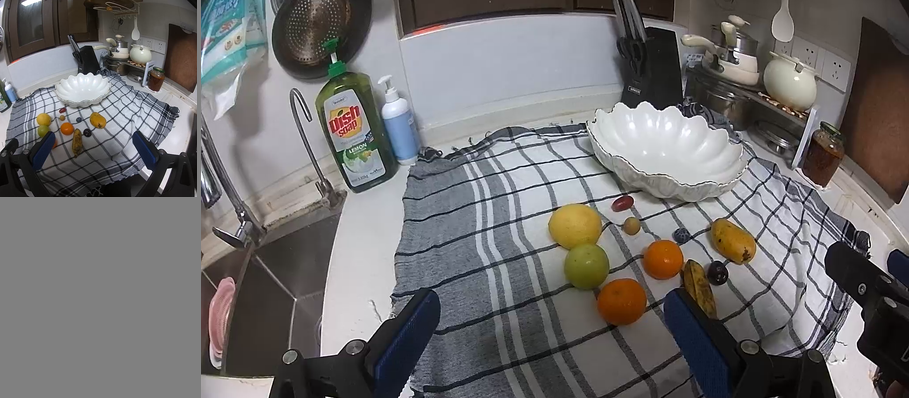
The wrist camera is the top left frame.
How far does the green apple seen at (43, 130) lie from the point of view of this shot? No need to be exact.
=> The camera is 0.26 metres from the green apple seen at (43, 130).
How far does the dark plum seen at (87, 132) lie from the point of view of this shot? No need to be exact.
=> The camera is 0.29 metres from the dark plum seen at (87, 132).
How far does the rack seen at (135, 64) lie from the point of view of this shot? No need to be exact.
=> The camera is 0.55 metres from the rack seen at (135, 64).
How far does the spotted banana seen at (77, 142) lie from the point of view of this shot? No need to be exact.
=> The camera is 0.25 metres from the spotted banana seen at (77, 142).
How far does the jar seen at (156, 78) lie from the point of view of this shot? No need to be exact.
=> The camera is 0.49 metres from the jar seen at (156, 78).
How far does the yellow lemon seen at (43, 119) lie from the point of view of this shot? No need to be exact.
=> The camera is 0.29 metres from the yellow lemon seen at (43, 119).
